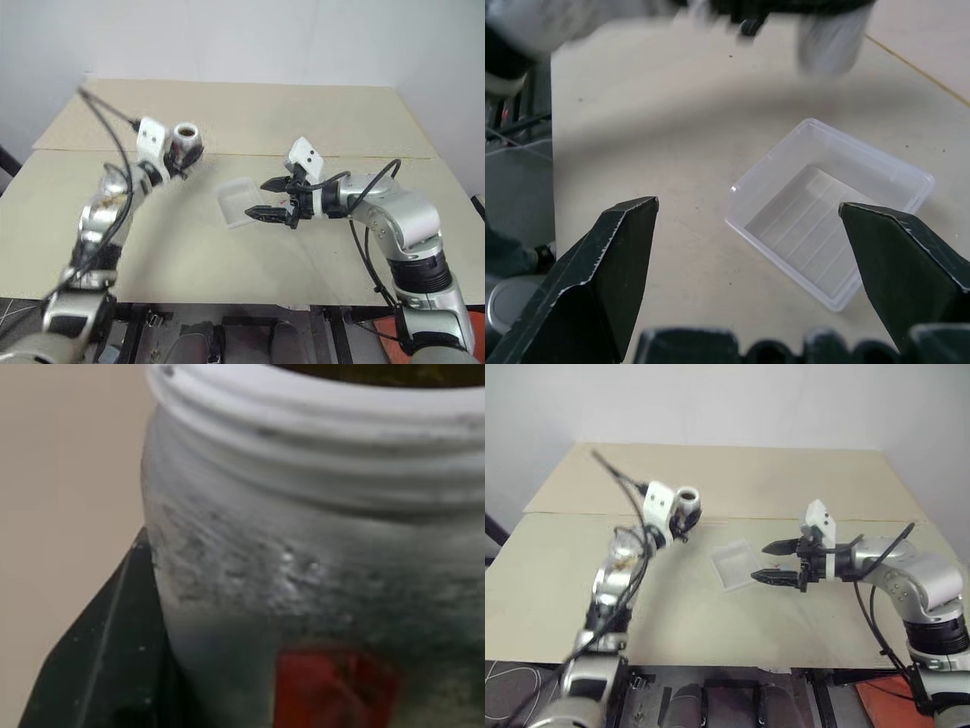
Say the depth of the spot at (257, 400). No need to be exact. Answer in a sentence. Answer: That's 5 cm.
How far is it from the open jar at (381, 534) over to the spot at (103, 650)? No need to be exact. Tell me briefly. Answer: Close to 3 cm.
Tell me how far it is between the spot at (451, 658) and the spot at (456, 558). No need to be exact. Tell me briefly. Answer: Somewhere around 1 cm.
camera to the spot at (252, 513) distance pls
No need to be exact. Tell me briefly. Answer: Maybe 5 cm.
How far back from the lens is the spot at (443, 596)? No need to be exact. Answer in a sentence. Answer: It's 5 cm away.
Is the gap between the camera and the open jar at (381, 534) smaller than 4 cm? Write 1 for yes and 0 for no. Answer: 0
Quick one: depth of the spot at (261, 433)? No need to be exact. Answer in a sentence. Answer: Its depth is about 5 cm.
